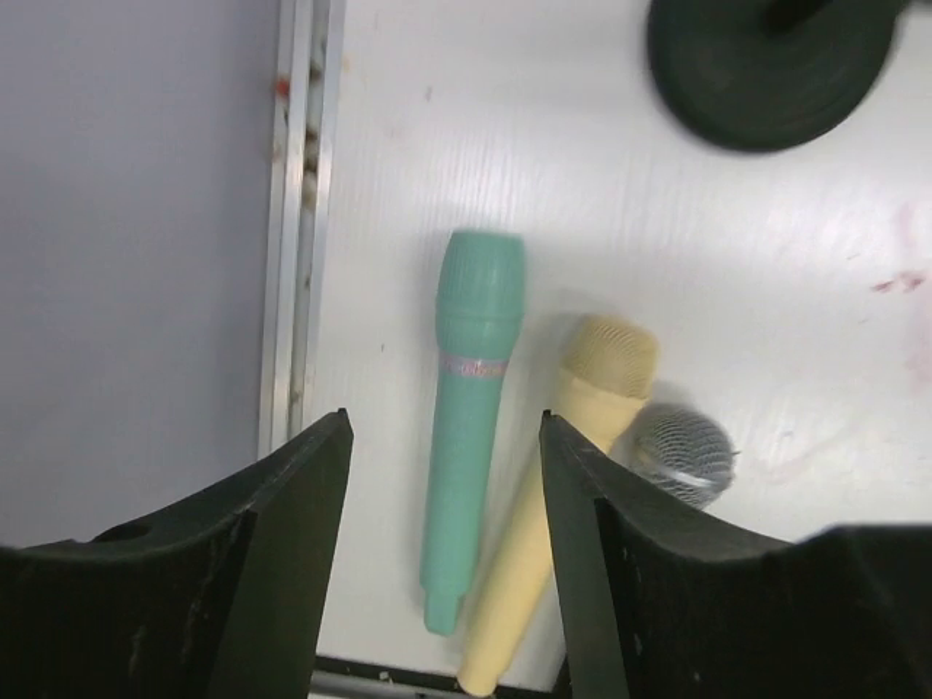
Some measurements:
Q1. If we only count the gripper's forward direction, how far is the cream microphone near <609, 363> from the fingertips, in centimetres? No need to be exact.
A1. 9 centimetres

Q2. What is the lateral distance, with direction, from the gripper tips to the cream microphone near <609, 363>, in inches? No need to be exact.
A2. Right by 3 inches

